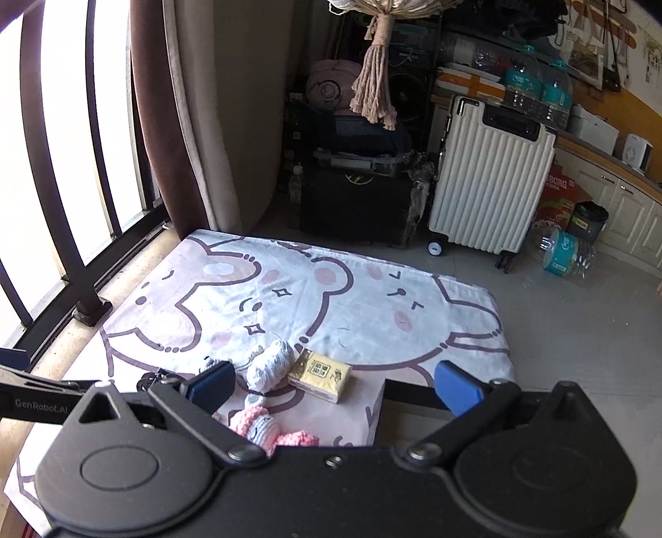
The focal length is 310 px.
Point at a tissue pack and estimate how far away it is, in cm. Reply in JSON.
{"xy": [321, 375], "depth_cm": 39.8}
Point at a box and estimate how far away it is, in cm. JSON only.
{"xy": [408, 391], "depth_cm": 35.7}
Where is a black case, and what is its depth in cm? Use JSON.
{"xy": [356, 199], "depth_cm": 91.8}
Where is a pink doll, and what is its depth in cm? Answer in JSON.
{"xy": [259, 426], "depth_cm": 30.8}
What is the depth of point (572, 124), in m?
1.064
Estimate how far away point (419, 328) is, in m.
0.516
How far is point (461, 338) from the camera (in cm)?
50.4
